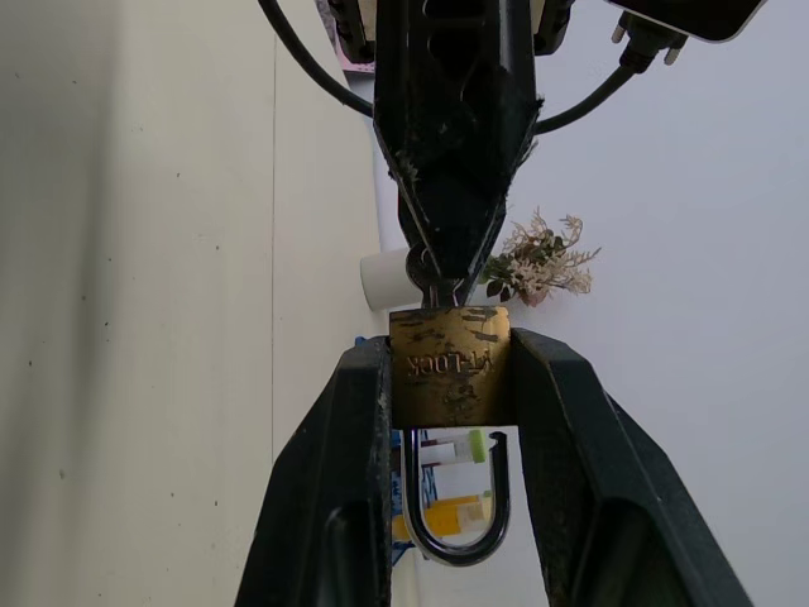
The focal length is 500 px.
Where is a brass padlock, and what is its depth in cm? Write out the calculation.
Location: (449, 367)
Edge pixels: (449, 307), (453, 427)
Size in pixels = sqrt((453 - 449)**2 + (427 - 307)**2) = 120 px
True size ~ 2.3 cm
Distance = focal length * true size / size in pixels = 500 * 2.3 / 120 = 9.6 cm
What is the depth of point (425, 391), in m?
0.10
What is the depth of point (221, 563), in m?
0.25
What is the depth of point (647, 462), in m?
0.06
